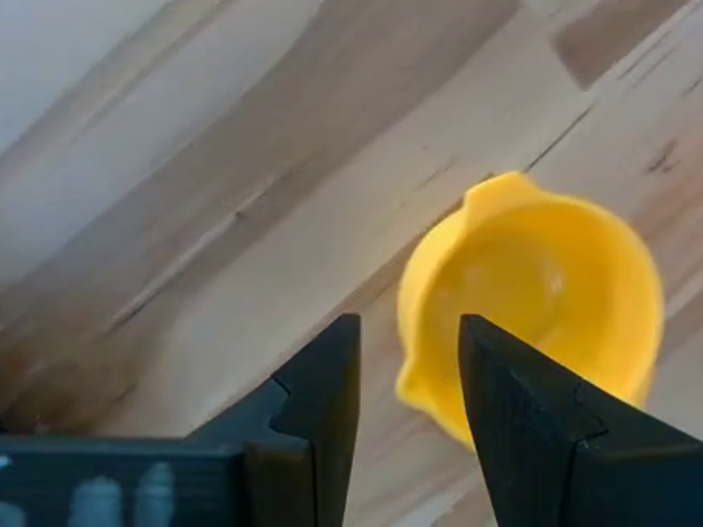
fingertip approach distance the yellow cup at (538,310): 0.056 m
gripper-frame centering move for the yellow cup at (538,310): right: 0.047 m / down: 0.021 m
